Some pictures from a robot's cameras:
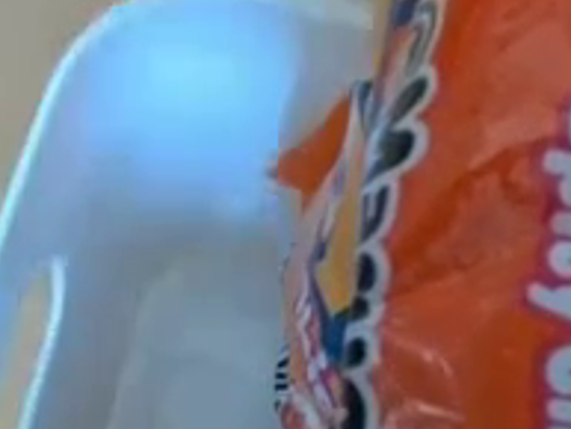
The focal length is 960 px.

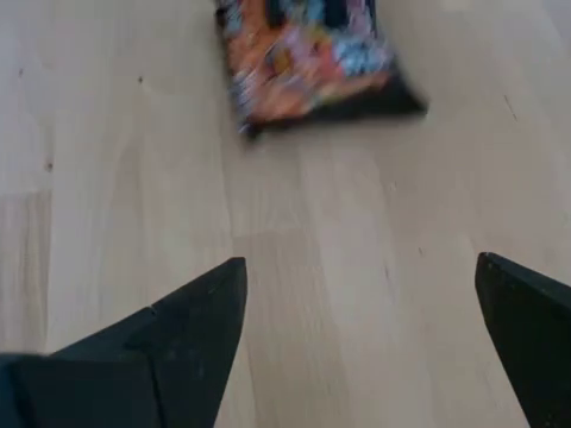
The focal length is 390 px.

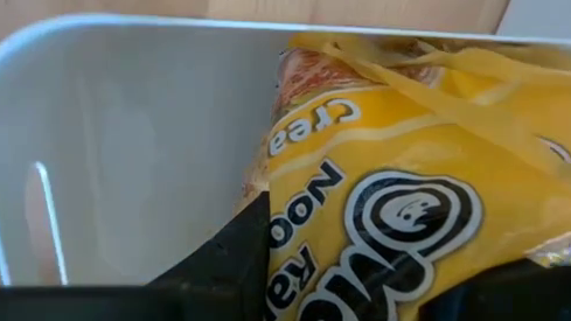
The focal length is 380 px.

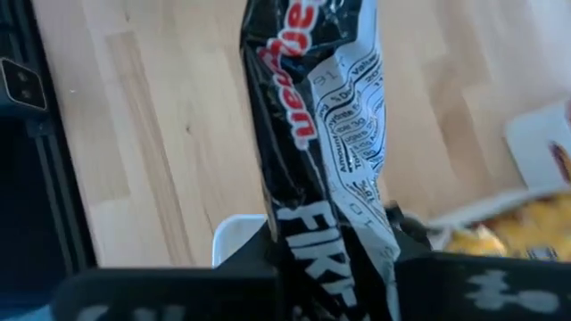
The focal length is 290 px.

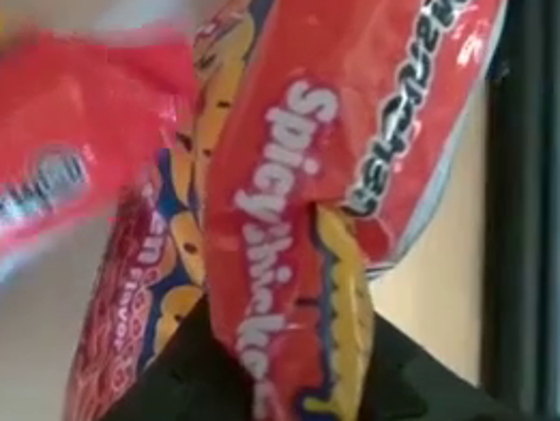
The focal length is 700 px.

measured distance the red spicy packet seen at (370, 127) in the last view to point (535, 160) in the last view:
20.5 centimeters
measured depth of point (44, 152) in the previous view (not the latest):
29.3 centimeters
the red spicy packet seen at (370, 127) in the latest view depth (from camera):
7.7 centimeters
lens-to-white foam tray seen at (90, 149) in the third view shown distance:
16.5 centimeters
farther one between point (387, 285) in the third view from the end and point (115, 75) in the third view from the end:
point (115, 75) in the third view from the end
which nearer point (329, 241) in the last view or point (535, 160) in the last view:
point (329, 241) in the last view
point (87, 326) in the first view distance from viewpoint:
19.4 centimeters
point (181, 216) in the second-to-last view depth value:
30.8 centimeters
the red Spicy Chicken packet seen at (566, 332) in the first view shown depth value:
6.7 centimeters
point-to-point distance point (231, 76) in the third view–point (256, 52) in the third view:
1.6 centimeters
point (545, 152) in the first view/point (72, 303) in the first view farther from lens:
point (72, 303) in the first view
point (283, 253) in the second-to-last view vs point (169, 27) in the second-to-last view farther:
point (169, 27) in the second-to-last view
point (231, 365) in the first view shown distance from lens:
19.1 centimeters
